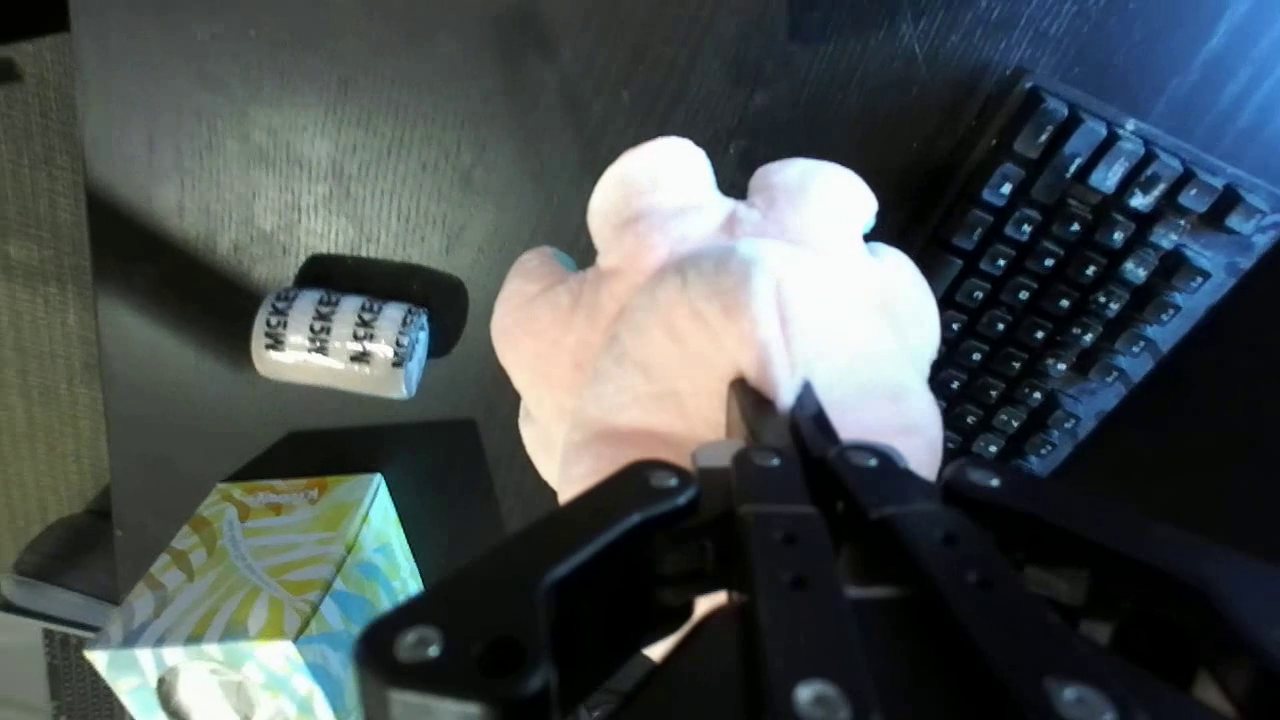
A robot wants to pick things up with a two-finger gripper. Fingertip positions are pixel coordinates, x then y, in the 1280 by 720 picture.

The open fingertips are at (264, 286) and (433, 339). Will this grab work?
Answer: Yes

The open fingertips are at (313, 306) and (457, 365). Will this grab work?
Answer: No

